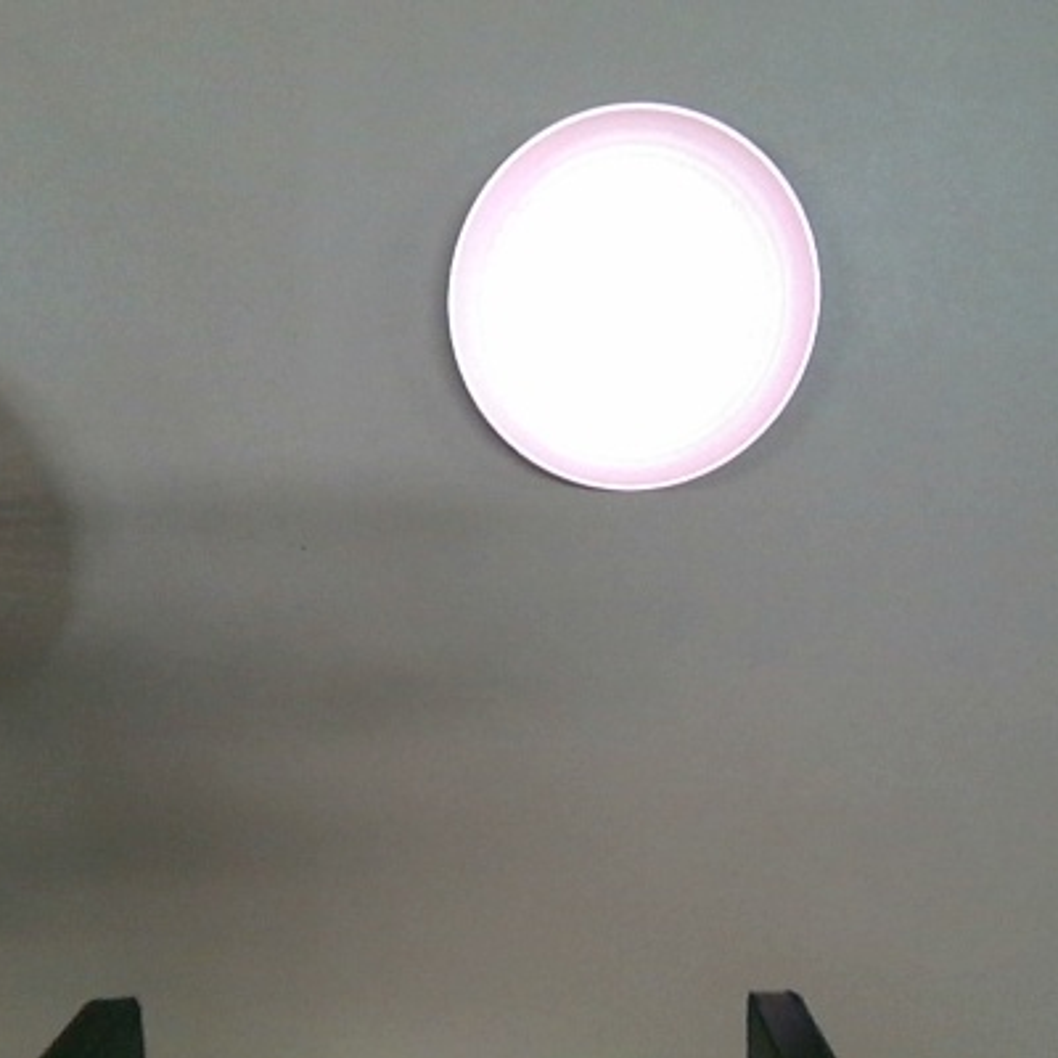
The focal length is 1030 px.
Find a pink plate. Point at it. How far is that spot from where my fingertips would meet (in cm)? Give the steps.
Where the fingertips would meet: at (446, 1011), depth ≈ 16.4 cm
Pink plate: at (638, 297), depth ≈ 55.1 cm
Forward = object depth − fingertip depth = 55.1 − 16.4 = 38.7 cm
Right of the fingertips ≈ 7.8 cm
Down from the fingertips ≈ -24.4 cm
Straight-line distance = √(forward² + right² + down²) = √(38.7² + 7.8² + (-24.4)²) = 46.4 cm
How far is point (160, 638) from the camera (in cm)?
62.2
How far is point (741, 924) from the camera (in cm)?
66.1
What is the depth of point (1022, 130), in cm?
53.3
